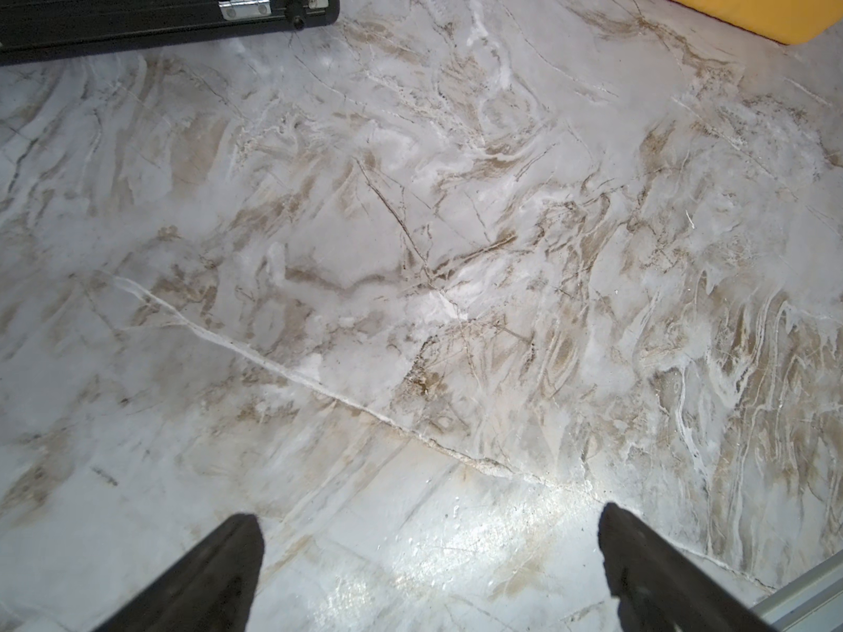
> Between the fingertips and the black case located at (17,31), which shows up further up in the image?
The black case located at (17,31)
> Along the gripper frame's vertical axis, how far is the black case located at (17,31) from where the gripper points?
14.0 centimetres up
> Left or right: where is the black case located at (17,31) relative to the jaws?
Left
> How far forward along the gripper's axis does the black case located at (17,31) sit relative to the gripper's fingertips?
Approximately 20.0 centimetres
